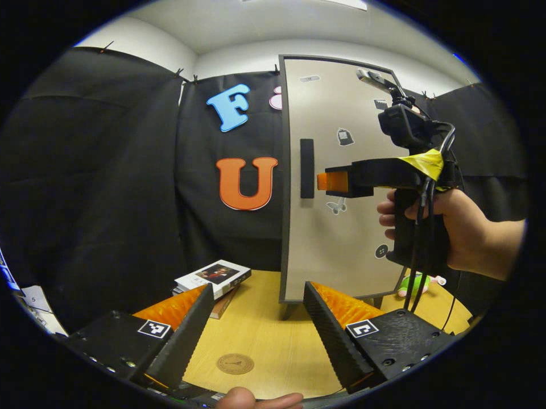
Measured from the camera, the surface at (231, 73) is 0.826 meters away.
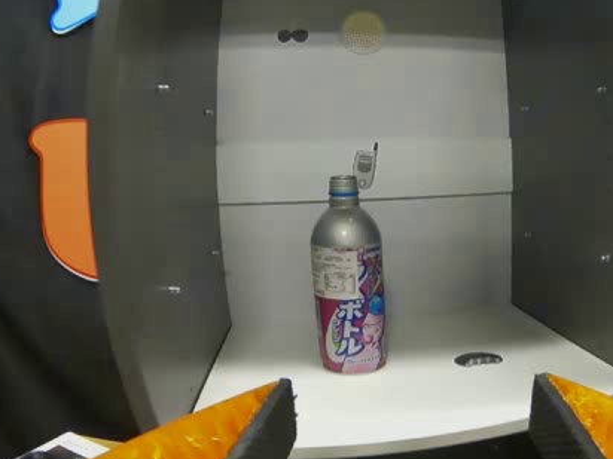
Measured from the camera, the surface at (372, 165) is 0.523 meters away.
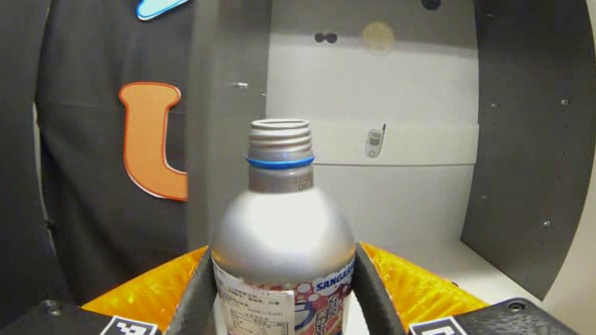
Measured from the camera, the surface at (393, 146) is 0.475 meters away.
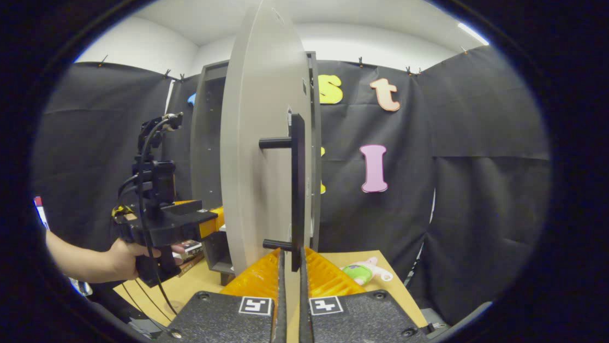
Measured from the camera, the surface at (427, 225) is 0.976 meters away.
